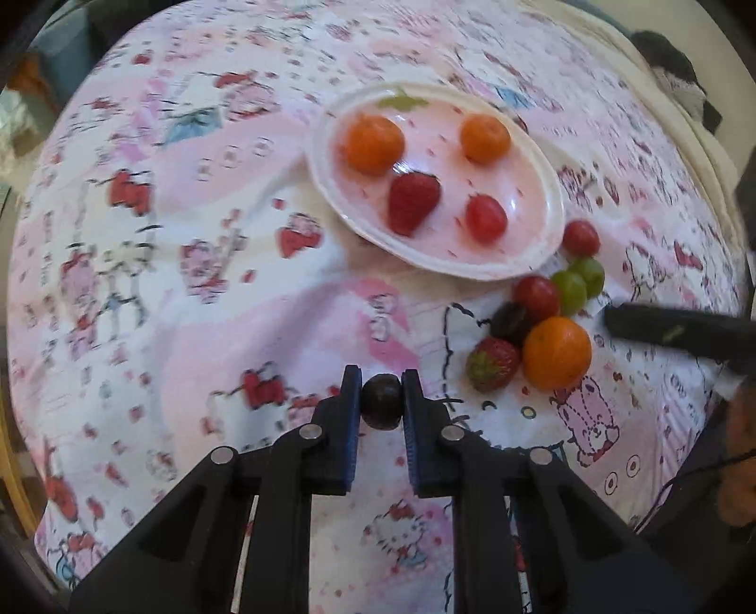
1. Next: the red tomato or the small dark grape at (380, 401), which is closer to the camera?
The small dark grape.
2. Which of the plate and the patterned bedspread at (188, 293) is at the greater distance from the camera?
The plate.
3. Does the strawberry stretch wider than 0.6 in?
Yep.
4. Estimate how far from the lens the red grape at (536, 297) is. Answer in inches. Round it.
6 in.
